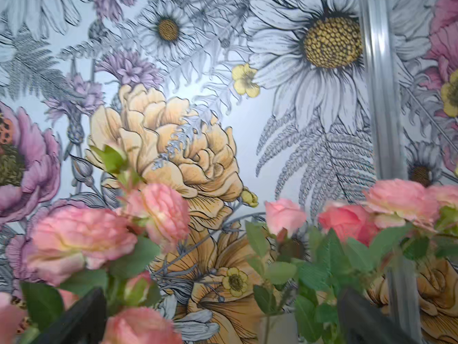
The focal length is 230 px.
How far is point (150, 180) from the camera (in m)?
0.514
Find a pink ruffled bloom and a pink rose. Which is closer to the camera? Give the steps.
Pink ruffled bloom: pixel (349, 220), depth ≈ 28.9 cm
Pink rose: pixel (79, 238), depth ≈ 16.9 cm
Compare the depths: 16.9 < 28.9
Closer to the camera: pink rose
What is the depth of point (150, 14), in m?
0.475
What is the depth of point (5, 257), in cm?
53.8
